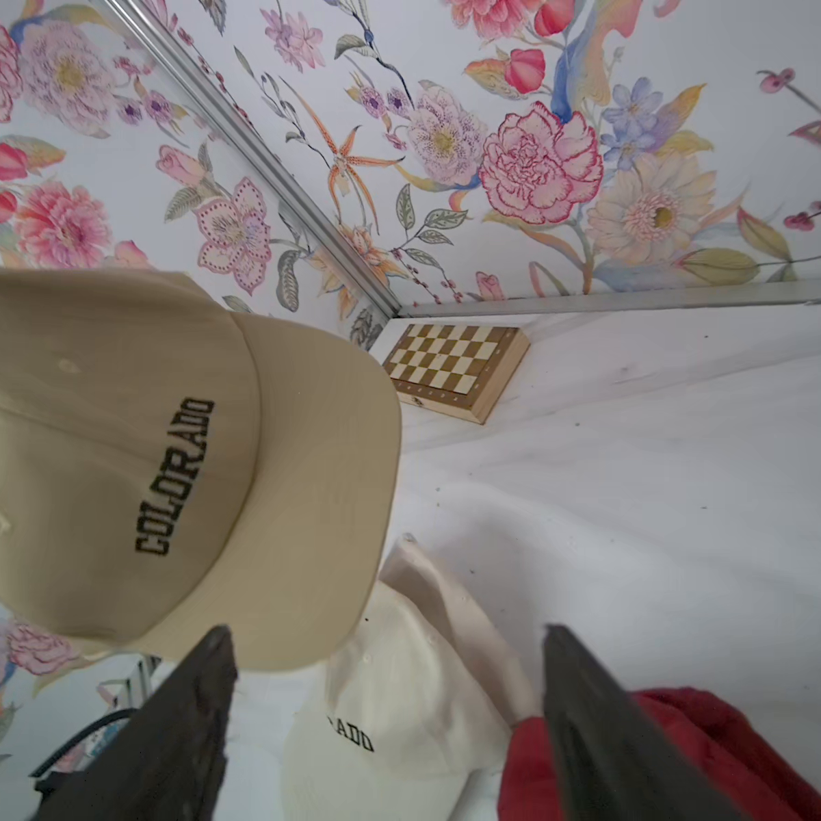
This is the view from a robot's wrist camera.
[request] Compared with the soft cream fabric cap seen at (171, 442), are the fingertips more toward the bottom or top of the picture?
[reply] Bottom
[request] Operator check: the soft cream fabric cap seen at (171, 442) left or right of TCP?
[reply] Left
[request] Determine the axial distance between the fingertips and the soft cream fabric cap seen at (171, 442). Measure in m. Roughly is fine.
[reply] 0.10 m
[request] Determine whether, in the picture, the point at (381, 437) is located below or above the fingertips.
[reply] Above
